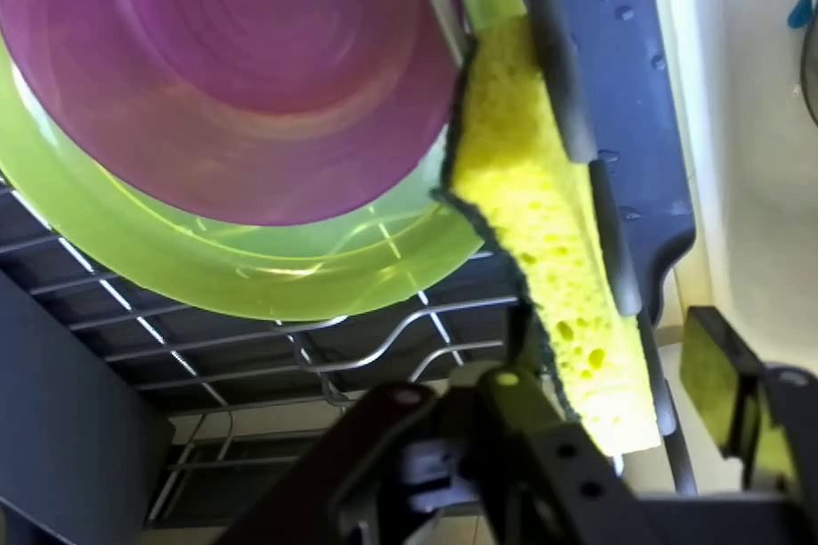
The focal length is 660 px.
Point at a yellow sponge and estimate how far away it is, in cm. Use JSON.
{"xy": [515, 178], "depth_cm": 13.8}
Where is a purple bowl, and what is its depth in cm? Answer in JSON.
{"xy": [244, 75], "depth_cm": 23.1}
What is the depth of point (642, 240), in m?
0.33
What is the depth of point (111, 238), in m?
0.26
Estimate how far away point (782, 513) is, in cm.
9.3
